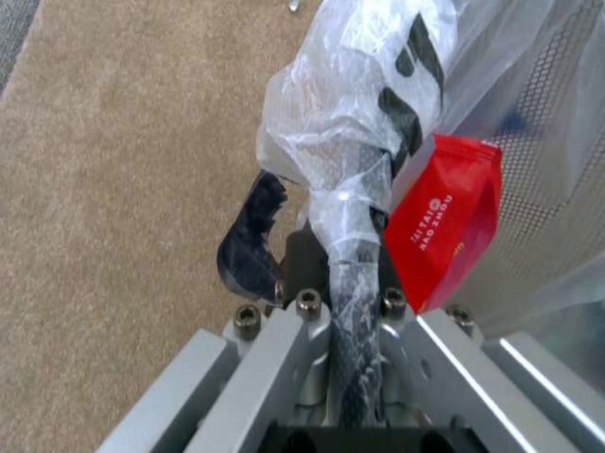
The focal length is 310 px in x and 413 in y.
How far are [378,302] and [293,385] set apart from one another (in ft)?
0.120

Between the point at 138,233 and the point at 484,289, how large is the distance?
386 millimetres

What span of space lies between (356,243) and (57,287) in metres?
0.400

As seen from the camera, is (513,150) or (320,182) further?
(513,150)

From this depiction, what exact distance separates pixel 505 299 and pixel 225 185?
0.344 metres

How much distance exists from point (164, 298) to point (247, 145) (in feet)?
0.658

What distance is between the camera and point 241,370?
73 millimetres

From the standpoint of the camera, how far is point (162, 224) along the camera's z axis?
402 mm

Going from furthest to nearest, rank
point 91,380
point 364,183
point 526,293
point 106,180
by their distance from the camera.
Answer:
point 106,180 → point 91,380 → point 526,293 → point 364,183

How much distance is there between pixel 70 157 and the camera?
0.404m

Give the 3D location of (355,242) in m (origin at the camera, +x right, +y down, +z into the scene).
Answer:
(0.018, 0.003, 0.105)

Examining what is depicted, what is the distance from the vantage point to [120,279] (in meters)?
0.373

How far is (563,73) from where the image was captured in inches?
6.46

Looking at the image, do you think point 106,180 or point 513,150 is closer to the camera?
point 513,150

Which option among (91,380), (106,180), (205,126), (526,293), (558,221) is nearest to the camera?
(558,221)

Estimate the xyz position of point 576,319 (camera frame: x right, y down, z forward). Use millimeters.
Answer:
(175, 43, 193)

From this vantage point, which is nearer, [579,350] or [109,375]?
[579,350]

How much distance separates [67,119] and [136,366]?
0.275 m

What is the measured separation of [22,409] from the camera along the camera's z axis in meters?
0.320

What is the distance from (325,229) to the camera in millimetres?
111

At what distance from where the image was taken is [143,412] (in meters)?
0.065

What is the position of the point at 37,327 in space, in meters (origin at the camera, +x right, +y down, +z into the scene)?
(-0.298, 0.084, 0.343)

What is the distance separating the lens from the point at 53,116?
0.415m
